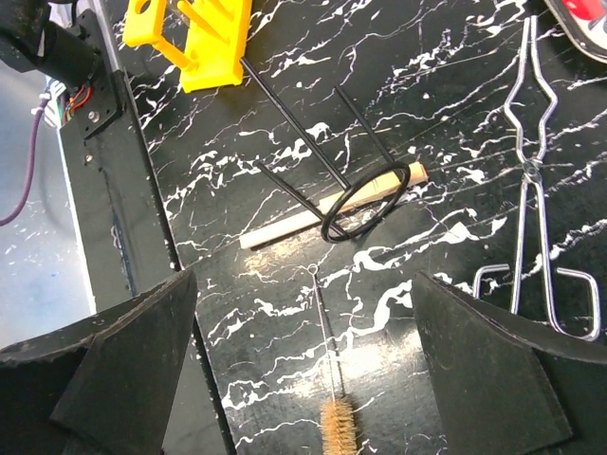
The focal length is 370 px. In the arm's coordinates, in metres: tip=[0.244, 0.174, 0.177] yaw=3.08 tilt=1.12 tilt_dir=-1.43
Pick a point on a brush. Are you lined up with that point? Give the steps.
Brush: pixel (338, 427)
Where the gripper would land if lowered straight down: (384, 295)
Error right in the image ~ -0.038 m
Error up in the image ~ -0.099 m
Image right, in the arm's axes = (cos(yaw), sin(yaw)) = (cos(3.08), sin(3.08)) = (-0.998, 0.062)
Image up, in the arm's axes = (-sin(yaw), cos(yaw)) = (-0.062, -0.998)
Move = error right * image right + error up * image up = -0.038 * (-0.998, 0.062) + (-0.099) * (-0.062, -0.998) = (0.044, 0.096) m
New position = tip + move = (0.244, 0.174) + (0.044, 0.096) = (0.288, 0.270) m
Length of the move = sqrt(0.044**2 + 0.096**2) = 0.106 m
Lined up (within 0.02 m)? 0.106 >= 0.02, so no
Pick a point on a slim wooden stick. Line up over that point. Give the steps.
Slim wooden stick: pixel (384, 185)
Where the gripper would land if lowered straight down: (384, 295)
Error right in the image ~ 0.008 m
Error up in the image ~ 0.088 m
Image right, in the arm's axes = (cos(yaw), sin(yaw)) = (cos(3.08), sin(3.08)) = (-0.998, 0.062)
Image up, in the arm's axes = (-sin(yaw), cos(yaw)) = (-0.062, -0.998)
Move = error right * image right + error up * image up = 0.008 * (-0.998, 0.062) + 0.088 * (-0.062, -0.998) = (-0.013, -0.087) m
New position = tip + move = (0.244, 0.174) + (-0.013, -0.087) = (0.231, 0.087) m
Length of the move = sqrt((-0.013)**2 + (-0.087)**2) = 0.088 m
Lined up already (within 0.02 m)? 0.088 >= 0.02, so no
